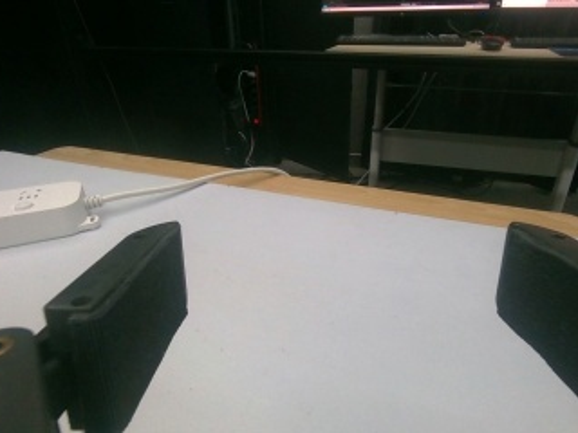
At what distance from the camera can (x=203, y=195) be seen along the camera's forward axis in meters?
0.459

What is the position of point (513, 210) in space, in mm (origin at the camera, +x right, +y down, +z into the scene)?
(259, -7, 444)

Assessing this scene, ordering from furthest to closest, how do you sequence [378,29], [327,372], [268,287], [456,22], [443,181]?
[443,181] → [378,29] → [456,22] → [268,287] → [327,372]

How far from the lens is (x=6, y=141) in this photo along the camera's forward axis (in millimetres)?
1221

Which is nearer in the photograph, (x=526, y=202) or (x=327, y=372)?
(x=327, y=372)

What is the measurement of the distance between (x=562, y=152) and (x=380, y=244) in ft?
5.183

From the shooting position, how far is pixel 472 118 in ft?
6.807

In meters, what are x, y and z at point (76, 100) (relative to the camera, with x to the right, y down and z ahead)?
(-0.763, -0.419, 1.420)

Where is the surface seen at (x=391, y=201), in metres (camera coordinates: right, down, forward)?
(0.122, -0.018, 0.467)

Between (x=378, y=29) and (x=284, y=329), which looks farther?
(x=378, y=29)

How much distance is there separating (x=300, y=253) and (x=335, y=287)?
5.5 centimetres

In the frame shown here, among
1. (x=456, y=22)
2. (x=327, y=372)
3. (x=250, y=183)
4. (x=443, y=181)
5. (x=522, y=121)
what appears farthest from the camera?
(x=443, y=181)

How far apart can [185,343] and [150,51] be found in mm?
1250

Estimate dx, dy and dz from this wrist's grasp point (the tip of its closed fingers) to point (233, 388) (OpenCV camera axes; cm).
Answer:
(-4.2, 9.2, 11.1)

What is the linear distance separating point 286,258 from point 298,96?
198.1cm

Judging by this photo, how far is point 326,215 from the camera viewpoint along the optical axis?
41.0 centimetres

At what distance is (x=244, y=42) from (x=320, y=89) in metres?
0.480

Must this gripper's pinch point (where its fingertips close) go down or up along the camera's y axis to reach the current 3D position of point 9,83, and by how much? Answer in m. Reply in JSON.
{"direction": "up", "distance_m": 0.411}

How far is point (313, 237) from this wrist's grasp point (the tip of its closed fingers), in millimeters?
259

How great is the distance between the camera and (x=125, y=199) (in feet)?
1.499

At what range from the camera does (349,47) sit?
1342 millimetres

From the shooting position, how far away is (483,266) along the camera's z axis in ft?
1.064

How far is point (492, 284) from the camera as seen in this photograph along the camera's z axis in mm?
303

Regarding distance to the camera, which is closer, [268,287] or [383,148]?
[268,287]

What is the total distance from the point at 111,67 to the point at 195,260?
4.866 ft

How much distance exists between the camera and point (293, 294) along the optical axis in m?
0.296

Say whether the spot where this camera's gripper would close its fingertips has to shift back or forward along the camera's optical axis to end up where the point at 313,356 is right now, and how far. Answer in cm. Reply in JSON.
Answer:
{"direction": "forward", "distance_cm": 13.1}
